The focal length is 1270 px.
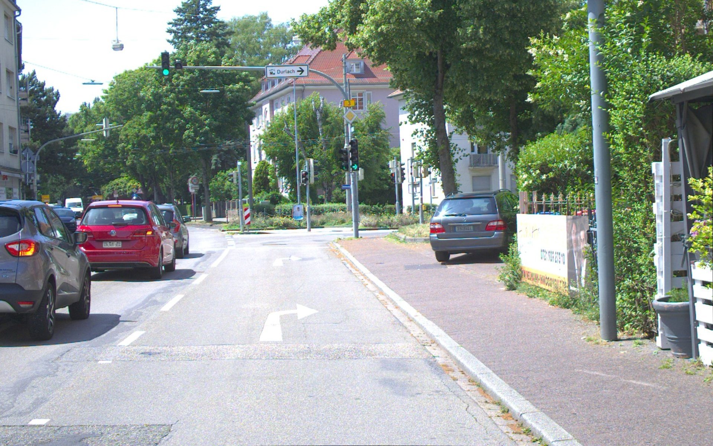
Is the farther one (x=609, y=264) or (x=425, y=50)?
(x=425, y=50)

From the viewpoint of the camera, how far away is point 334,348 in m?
13.4

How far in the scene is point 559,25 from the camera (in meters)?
35.7

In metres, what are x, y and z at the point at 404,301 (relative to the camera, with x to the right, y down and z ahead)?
(0.75, 1.24, 18.99)

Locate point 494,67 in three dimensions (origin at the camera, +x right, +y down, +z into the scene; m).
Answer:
(3.98, -4.25, 36.18)

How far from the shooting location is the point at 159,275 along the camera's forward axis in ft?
89.3

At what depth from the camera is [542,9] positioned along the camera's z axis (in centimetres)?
3531

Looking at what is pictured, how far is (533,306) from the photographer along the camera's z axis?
16.8 meters

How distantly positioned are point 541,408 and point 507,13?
89.6 feet

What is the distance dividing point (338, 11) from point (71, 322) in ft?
76.9

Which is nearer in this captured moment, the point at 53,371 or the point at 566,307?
the point at 53,371

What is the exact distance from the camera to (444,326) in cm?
1519

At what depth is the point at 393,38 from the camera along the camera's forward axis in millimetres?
34734

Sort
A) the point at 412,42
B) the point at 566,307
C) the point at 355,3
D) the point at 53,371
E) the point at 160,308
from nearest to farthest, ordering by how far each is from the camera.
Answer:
1. the point at 53,371
2. the point at 566,307
3. the point at 160,308
4. the point at 412,42
5. the point at 355,3

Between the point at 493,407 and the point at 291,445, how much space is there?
2235 millimetres

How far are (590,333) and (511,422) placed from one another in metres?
4.71

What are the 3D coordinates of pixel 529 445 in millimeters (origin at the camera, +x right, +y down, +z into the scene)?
(1118, 1433, 8099)

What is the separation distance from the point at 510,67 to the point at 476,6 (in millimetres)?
2018

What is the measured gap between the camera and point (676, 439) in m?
7.87

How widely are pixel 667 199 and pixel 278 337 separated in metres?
5.20

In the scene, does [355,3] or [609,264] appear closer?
[609,264]

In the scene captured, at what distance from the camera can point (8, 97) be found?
205ft

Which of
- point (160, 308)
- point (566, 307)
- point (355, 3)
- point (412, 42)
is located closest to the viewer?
point (566, 307)
